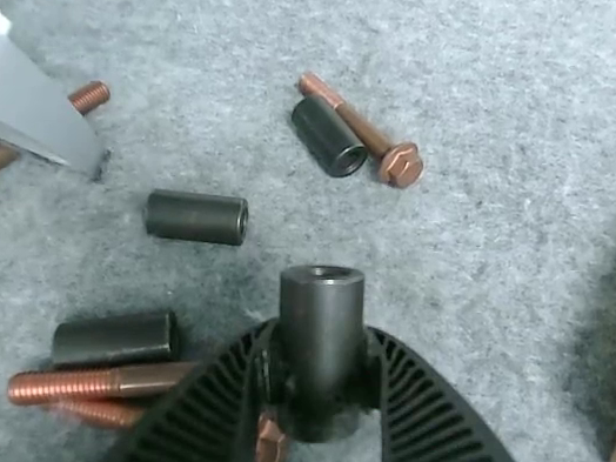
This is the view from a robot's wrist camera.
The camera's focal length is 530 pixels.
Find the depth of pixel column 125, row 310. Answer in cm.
18.1
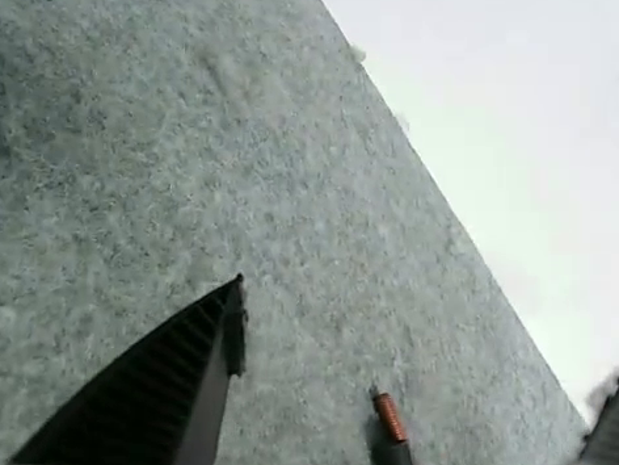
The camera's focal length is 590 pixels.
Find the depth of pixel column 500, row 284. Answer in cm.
50.2
